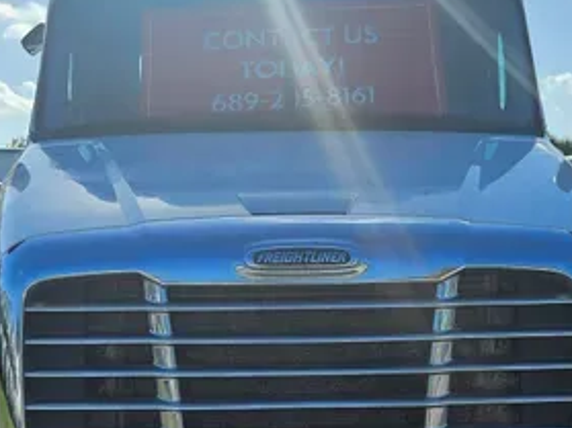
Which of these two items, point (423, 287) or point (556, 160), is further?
point (556, 160)

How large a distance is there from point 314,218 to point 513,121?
5.09ft

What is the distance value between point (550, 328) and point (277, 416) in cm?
70

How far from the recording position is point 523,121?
4021 millimetres

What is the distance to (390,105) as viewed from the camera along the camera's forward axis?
156 inches

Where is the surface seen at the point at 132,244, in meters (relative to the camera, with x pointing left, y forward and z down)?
(0.37, 2.59, 0.07)

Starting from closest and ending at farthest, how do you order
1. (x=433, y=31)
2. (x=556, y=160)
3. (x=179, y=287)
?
(x=179, y=287), (x=556, y=160), (x=433, y=31)

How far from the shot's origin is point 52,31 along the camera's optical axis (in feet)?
13.8

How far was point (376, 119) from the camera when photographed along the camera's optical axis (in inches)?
154

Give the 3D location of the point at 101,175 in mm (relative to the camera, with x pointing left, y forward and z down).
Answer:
(559, 3267, -117)

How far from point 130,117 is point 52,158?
448mm

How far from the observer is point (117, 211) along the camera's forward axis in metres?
2.83

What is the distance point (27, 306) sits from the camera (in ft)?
8.46

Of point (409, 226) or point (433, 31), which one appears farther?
point (433, 31)

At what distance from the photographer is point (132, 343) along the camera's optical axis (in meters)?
2.55

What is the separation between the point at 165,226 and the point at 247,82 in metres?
1.41

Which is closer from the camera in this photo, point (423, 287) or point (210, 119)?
point (423, 287)

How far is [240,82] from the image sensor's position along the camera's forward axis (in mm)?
3955

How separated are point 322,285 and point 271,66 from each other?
1601mm

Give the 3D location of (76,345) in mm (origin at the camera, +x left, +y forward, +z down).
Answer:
(503, 2572, 316)

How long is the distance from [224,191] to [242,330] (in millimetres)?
531

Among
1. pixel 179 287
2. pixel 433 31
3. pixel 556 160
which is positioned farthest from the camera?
pixel 433 31

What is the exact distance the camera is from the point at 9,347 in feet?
8.54
